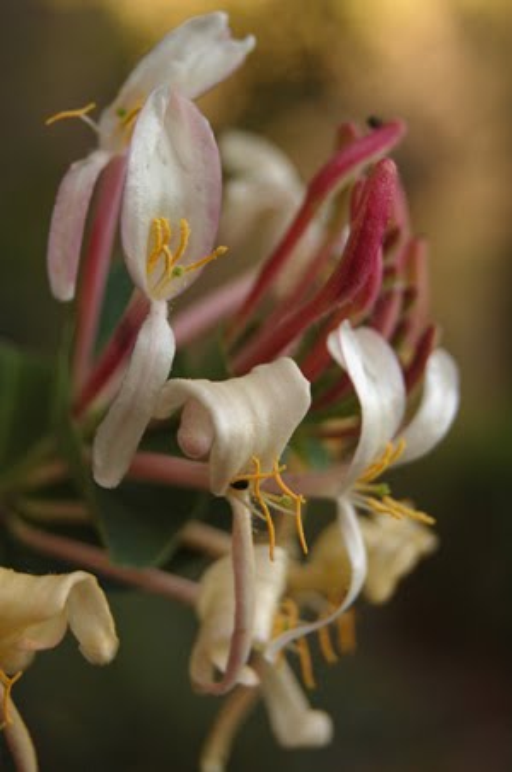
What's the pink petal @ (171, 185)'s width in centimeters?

0.8 cm

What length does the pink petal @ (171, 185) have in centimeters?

1.7 cm

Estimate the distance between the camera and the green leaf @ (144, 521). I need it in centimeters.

17.1 cm

